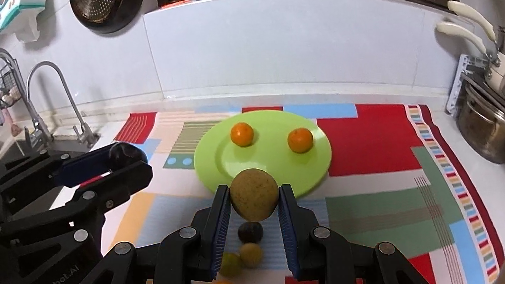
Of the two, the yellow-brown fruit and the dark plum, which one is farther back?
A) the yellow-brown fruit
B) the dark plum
B

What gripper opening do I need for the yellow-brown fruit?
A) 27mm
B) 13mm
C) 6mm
A

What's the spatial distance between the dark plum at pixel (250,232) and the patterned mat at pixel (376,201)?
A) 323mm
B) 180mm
B

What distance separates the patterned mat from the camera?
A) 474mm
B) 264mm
B

